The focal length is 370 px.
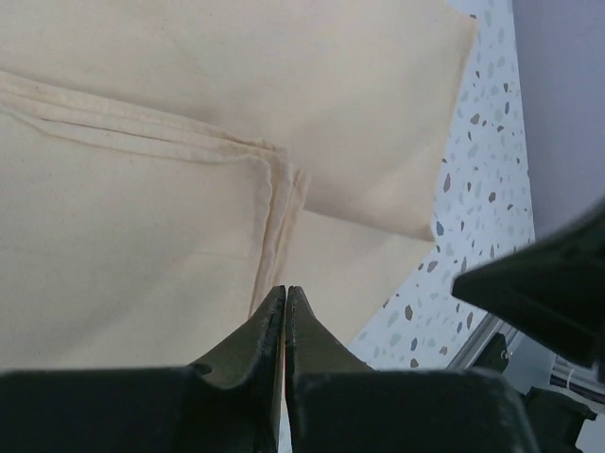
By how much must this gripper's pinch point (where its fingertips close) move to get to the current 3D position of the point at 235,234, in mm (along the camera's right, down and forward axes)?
(-30, -22, 46)

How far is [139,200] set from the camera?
0.568 ft

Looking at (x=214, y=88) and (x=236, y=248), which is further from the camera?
(x=214, y=88)

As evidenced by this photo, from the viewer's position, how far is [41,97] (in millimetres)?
165

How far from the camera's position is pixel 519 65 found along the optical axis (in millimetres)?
499

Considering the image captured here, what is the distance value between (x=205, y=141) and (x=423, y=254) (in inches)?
9.04

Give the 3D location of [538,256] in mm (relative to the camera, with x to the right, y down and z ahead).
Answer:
(126, 15, 200)

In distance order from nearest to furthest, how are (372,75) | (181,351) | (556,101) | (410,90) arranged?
(181,351) → (372,75) → (410,90) → (556,101)

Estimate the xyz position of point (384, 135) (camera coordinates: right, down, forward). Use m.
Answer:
(0.069, -0.086, 0.336)

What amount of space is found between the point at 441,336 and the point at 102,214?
0.424 m

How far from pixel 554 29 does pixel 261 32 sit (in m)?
0.413

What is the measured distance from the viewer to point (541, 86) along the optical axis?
499mm

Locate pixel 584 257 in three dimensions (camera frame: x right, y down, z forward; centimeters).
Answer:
(13.1, 1.3, 17.3)

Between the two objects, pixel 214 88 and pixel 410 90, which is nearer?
pixel 214 88

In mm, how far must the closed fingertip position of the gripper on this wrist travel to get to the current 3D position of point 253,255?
58

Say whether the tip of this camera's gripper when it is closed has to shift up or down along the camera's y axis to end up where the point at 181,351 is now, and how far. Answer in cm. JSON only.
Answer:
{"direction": "down", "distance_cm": 3.8}

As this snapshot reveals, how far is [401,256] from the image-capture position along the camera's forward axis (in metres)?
0.312

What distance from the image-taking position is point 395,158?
0.349 m

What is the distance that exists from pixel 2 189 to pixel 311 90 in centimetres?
20.5

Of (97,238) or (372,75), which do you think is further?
(372,75)

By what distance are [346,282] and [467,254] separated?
277mm

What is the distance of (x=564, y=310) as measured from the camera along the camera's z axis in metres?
0.195

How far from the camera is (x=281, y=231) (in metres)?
0.204

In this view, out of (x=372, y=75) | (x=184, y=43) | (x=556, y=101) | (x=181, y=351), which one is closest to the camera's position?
(x=181, y=351)

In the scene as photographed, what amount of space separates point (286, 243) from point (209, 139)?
0.228 ft

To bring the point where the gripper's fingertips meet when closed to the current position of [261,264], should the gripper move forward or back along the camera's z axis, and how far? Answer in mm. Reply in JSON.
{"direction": "forward", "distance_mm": 56}

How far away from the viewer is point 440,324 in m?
0.459
